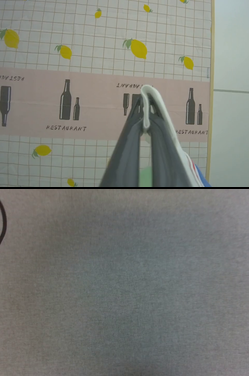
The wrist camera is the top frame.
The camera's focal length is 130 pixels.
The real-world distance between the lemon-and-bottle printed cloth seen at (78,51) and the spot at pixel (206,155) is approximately 797 mm.
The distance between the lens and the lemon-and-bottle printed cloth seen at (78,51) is 601 mm.
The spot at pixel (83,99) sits 602 mm from the camera.
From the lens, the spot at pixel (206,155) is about 590 mm away.
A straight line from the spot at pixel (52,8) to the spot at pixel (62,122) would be 532 mm long.
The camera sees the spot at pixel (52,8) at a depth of 601 mm.
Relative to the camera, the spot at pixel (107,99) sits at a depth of 600 mm.
